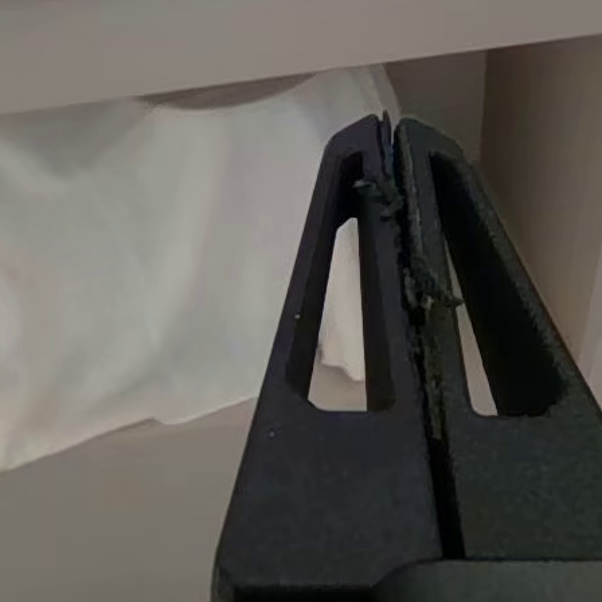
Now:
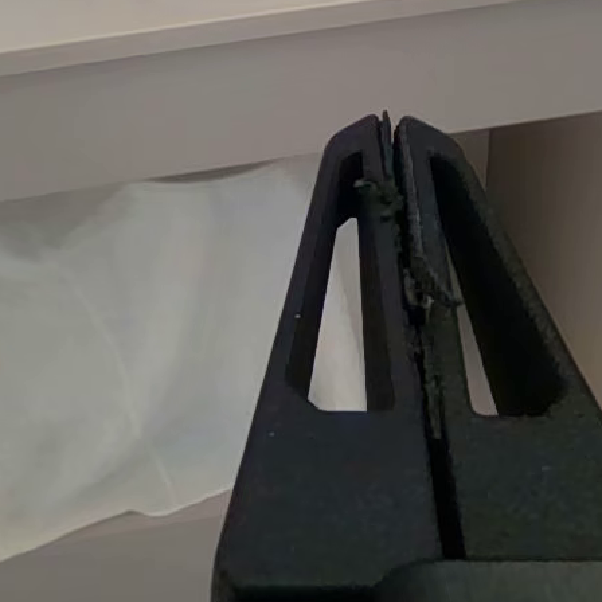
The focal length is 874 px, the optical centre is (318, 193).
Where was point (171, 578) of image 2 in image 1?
[185, 488]
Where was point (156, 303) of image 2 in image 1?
[176, 223]
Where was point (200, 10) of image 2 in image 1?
out of view
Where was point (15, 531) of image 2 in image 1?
[45, 434]
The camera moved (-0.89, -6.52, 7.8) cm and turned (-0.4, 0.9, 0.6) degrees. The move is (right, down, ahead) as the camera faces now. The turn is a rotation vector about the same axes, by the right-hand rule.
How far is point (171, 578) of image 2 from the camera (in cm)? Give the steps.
Match in image 1: (185, 488)
Lens distortion: small
With the camera's turn undone = (185, 488) rotated by (0.4, -0.9, -0.6) degrees = (174, 483)
Shift in y = 483 − 578 = -95 px
Pixels from centre = 483 − 193 = 290 px
Depth = (focal length × move down − pixels from centre × move ahead) ÷ shift = (874 × (-6.52) − 290 × 7.8) ÷ (-95) = (-5698.48 − 2262) ÷ (-95) = -7960.48 ÷ (-95) = 83.8 cm
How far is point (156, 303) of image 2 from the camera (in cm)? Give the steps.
Match in image 1: (176, 223)
Lens distortion: small
With the camera's turn undone = (176, 223) rotated by (0.4, -0.9, -0.6) degrees = (162, 219)
Shift in y = 219 − 303 = -84 px
Pixels from centre = 219 − 193 = 26 px
Depth = (focal length × move down − pixels from centre × move ahead) ÷ shift = (874 × (-6.52) − 26 × 7.8) ÷ (-84) = (-5698.48 − 202.8) ÷ (-84) = -5901.28 ÷ (-84) = 70.3 cm
